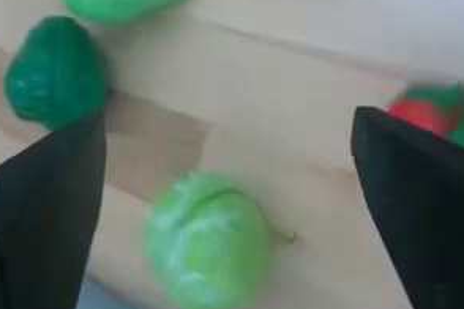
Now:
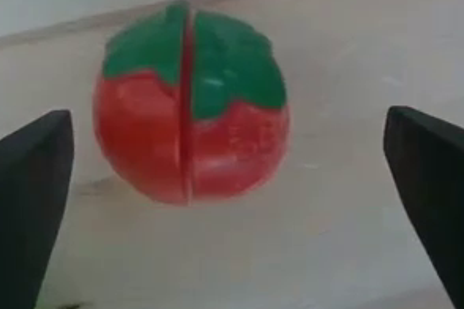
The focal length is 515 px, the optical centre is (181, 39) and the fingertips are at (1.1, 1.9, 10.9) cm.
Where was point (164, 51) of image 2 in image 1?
[445, 101]
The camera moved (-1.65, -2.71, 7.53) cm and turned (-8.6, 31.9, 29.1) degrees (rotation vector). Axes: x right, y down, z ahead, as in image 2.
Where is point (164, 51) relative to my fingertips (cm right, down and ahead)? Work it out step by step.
In image 1: (445, 101)
Lens distortion: small
With the camera's turn undone = (445, 101) rotated by (8.6, -31.9, -29.1) degrees = (128, -32)
Disparity in y = -32 − 51 = -83 px
Pixels from centre = -32 − 39 = -71 px
Depth = (focal length × move down − pixels from centre × move ahead) / disparity = (515 × (-2.71) − (-71) × 7.53) / (-83) = (-1395.65 − (-534.63)) / (-83) = -861.02 / (-83) = 10.4 cm
Right of the camera = (x − centre x) × depth / focal length = (164 − 181) × 10.4 / 515 = -0.3 cm
Down from the camera = (y − centre y) × depth / focal length = (51 − 39) × 10.4 / 515 = 0.2 cm
Offset = (right, down, depth) − fingertips = (-0.3, 0.2, 10.4) − (1.1, 1.9, 10.9) = (-1.4, -1.7, -0.5) cm
Would the fingertips close on that exact spot? maybe
